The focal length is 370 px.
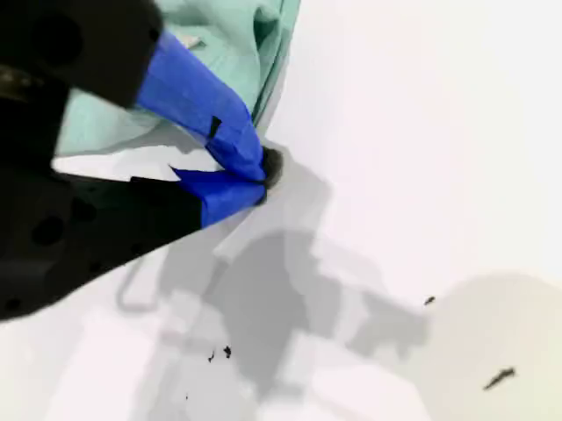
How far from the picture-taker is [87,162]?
0.550 feet
